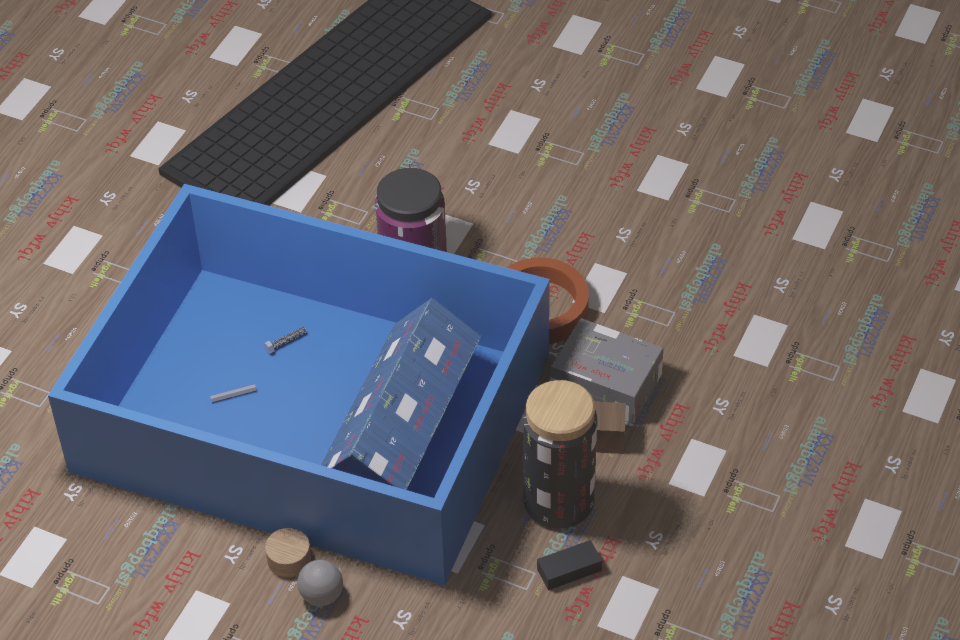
Okay, the jar at pixel (559, 454) versus the keyboard at pixel (323, 97): which one's closer to the camera?
A. the keyboard
B. the jar
Answer: B. the jar
How far away does the spot at pixel (913, 354) sit from the point where this was shot?
A. 16.0 ft
B. 7.3 ft
Answer: B. 7.3 ft
Tell me if the box at pixel (610, 366) is nearer to the camera than 11 ft.
A. No
B. Yes
Answer: B. Yes
Camera-to-spot at pixel (471, 163) range?
A. 7.9 ft
B. 4.5 ft
Answer: A. 7.9 ft
Not the pixel distance, the real one: how far is the box at pixel (610, 366) from the jar at pixel (559, 454)?
A. 0.6 ft
B. 0.3 ft
C. 2.2 ft
D. 1.2 ft
Answer: A. 0.6 ft
Is it the spot at pixel (411, 553) or the spot at pixel (2, 233) that's farther from the camera?
A. the spot at pixel (411, 553)
B. the spot at pixel (2, 233)
Answer: B. the spot at pixel (2, 233)
